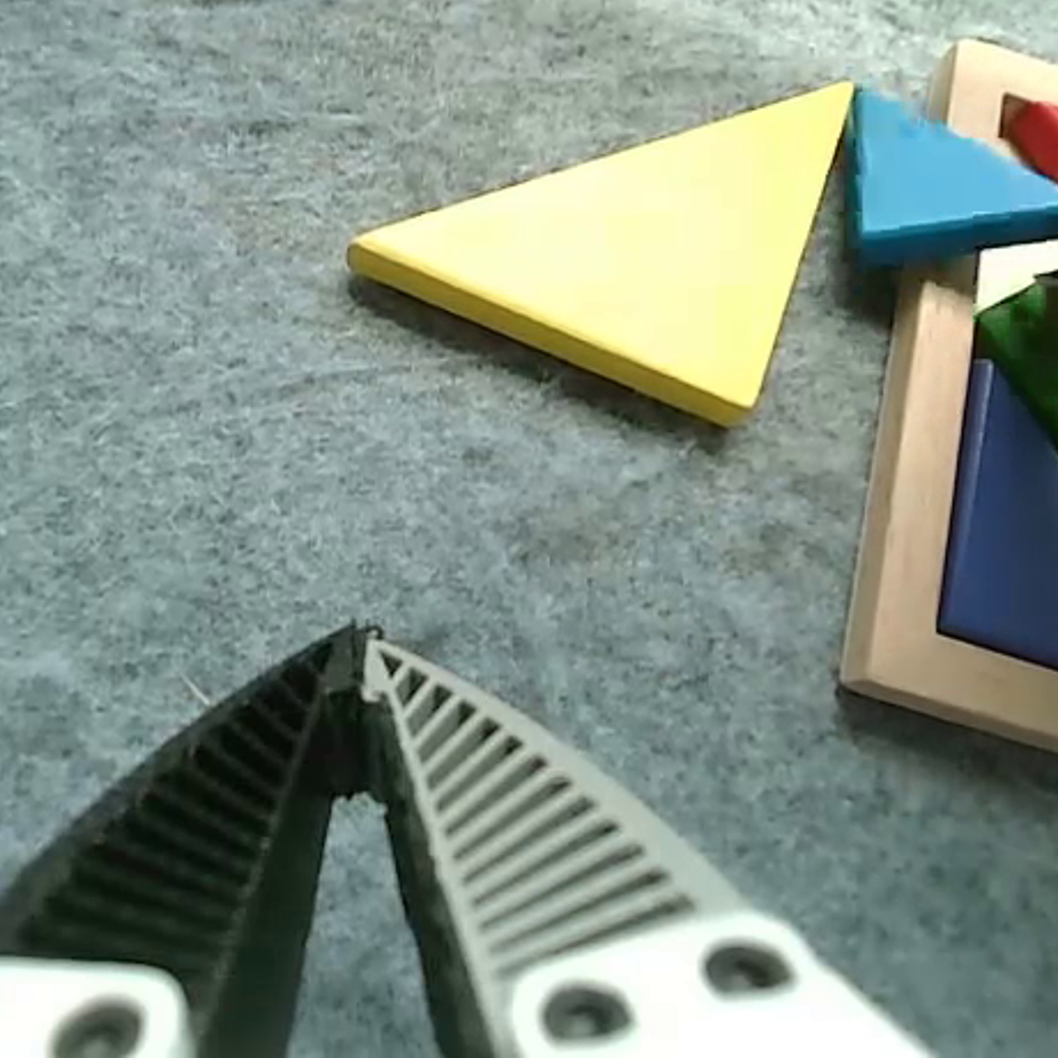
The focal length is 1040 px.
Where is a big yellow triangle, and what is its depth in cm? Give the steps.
Location: (642, 263)
Opposite edges: (596, 159), (673, 403)
Span in pixels = sqrt((673 - 596)**2 + (403 - 159)**2) = 256 px
Real span ~ 4.2 cm
Depth = focal length * real span / span in pixels = 1040 * 4.2 / 256 = 17.1 cm
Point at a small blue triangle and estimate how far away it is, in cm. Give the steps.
Location: (934, 196)
Opposite edges: (927, 259), (981, 145)
Span in pixels = sqrt((981 - 927)**2 + (259 - 145)**2) = 126 px
Real span ~ 2.1 cm
Depth = focal length * real span / span in pixels = 1040 * 2.1 / 126 = 17.3 cm
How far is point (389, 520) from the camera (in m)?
0.159
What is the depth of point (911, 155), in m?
0.173
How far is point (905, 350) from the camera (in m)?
0.171
